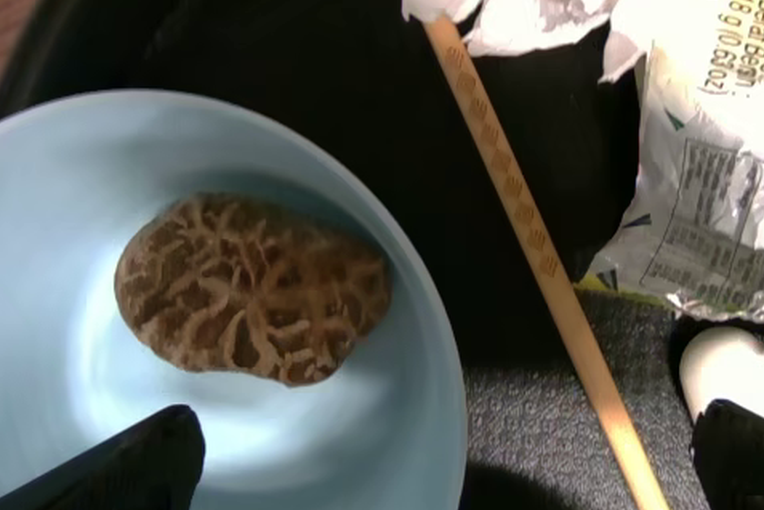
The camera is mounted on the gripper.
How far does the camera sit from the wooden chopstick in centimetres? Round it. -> 13 centimeters
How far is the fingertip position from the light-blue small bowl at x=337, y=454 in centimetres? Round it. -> 6 centimeters
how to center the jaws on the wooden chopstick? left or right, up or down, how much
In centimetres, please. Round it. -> 0 centimeters right, 6 centimeters up
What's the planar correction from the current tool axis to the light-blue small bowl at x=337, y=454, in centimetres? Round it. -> 3 centimeters left, 4 centimeters down
